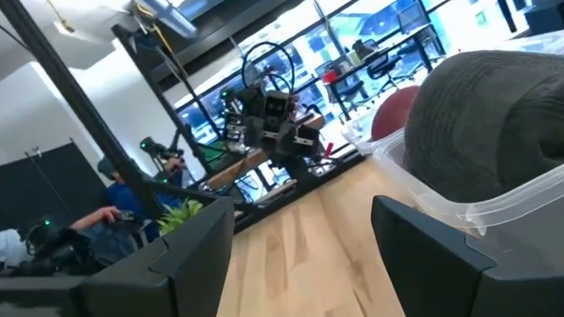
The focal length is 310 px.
- How much distance separates the camera from the surface at (180, 47)?
A: 4.45 m
B: 2.09 m
- A: 4.45 m
- Find the depth of the surface at (111, 74).
A: 6.35 m
B: 11.50 m
C: 3.50 m
- C: 3.50 m
- Compare the surface at (23, 132) with the grey hat seen at (505, 104): which one is closer to the camera?
A: the surface at (23, 132)
B: the grey hat seen at (505, 104)
- B: the grey hat seen at (505, 104)
